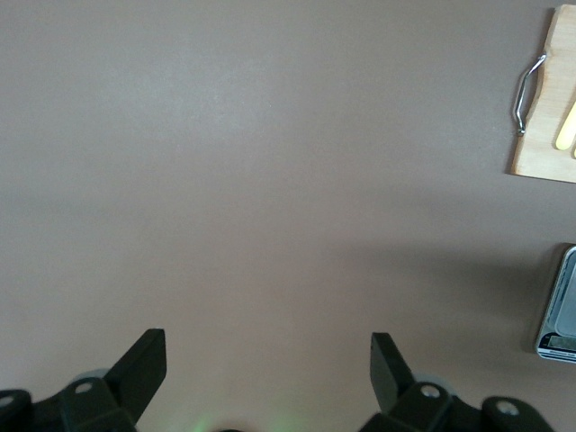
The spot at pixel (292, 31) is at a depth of 53 centimeters.
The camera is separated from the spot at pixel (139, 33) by 54 centimeters.
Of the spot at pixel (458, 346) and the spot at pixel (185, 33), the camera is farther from the spot at pixel (458, 346).
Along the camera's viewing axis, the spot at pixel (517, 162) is 54 centimeters out.
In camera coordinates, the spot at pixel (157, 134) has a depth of 58 centimeters.
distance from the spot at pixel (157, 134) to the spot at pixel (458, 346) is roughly 64 centimeters
